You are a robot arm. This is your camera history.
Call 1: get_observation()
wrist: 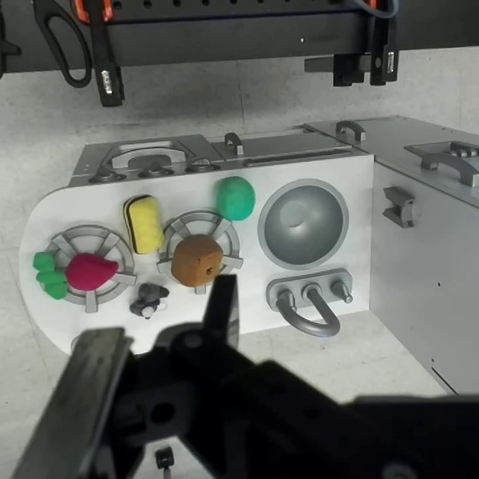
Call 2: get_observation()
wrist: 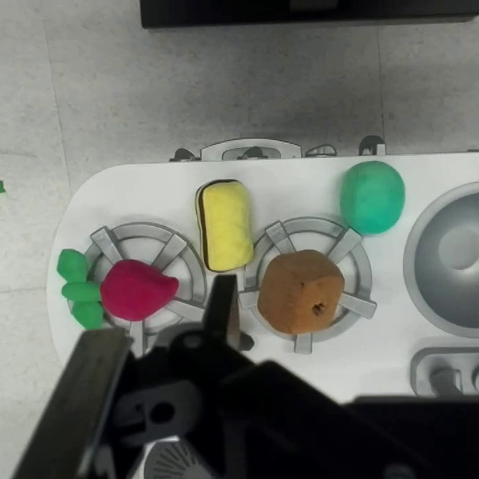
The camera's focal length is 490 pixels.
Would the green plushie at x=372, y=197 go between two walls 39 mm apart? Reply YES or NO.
NO

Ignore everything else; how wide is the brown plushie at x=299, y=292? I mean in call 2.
A gripper closing on the brown plushie at x=299, y=292 needs an opening of about 80 mm.

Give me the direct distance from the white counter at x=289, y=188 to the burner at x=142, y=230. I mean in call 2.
The burner at x=142, y=230 lies at a distance from the white counter at x=289, y=188 of about 161 mm.

